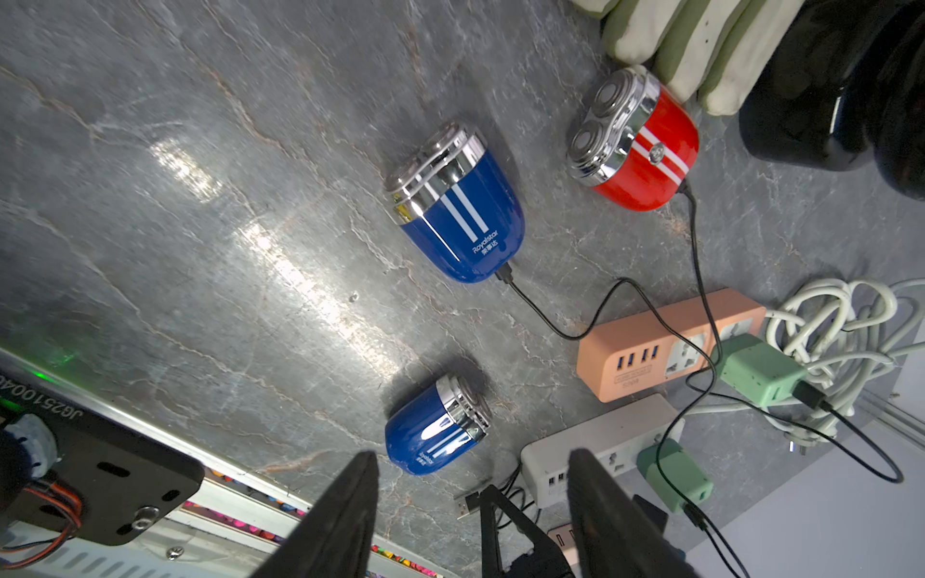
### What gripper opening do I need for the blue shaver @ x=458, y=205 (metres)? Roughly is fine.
0.07 metres.

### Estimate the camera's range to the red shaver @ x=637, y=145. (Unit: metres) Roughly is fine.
0.16 metres.

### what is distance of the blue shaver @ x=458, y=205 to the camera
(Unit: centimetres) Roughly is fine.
15 centimetres.

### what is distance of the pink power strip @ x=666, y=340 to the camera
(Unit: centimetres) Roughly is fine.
25 centimetres.

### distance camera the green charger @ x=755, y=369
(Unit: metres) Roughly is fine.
0.24 metres.

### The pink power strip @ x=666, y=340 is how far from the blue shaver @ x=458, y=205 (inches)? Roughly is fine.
8 inches.

